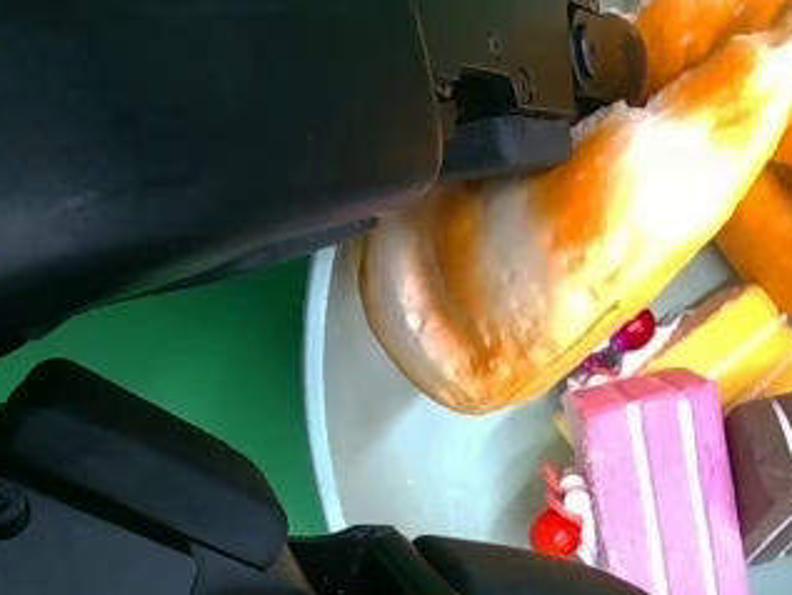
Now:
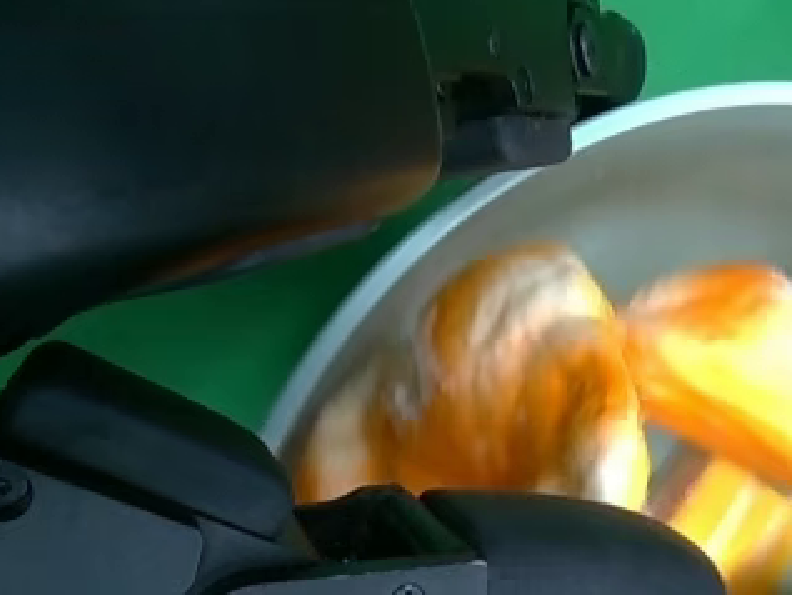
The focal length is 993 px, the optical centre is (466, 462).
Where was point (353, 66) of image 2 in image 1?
on the gripper
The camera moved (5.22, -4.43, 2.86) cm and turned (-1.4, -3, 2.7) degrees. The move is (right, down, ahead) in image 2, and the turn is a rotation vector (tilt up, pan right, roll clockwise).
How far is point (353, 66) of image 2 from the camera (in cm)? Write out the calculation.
In image 1: it moves with the camera, so can't triangulate
Depth by eye ≈ 8.7 cm
